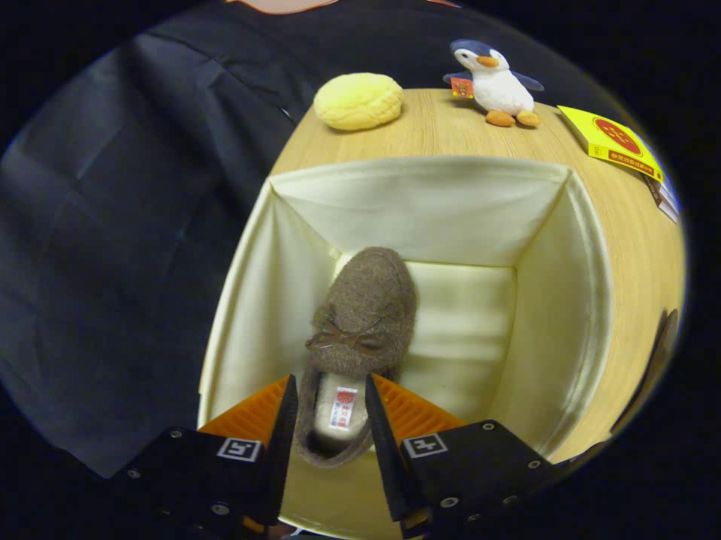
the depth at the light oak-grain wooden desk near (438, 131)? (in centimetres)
35.4 cm.
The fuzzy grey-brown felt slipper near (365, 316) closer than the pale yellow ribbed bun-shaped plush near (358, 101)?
Yep.
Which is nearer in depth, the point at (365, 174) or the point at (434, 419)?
The point at (434, 419).
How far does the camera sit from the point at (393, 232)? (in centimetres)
22.8 cm.
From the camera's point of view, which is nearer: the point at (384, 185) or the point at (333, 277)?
The point at (384, 185).
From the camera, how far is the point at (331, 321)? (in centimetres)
21.0 cm.
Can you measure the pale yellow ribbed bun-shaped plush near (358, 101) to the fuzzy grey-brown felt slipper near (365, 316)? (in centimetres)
37.9 cm.
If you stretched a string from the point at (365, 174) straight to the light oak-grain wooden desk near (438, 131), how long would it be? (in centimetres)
31.1 cm.
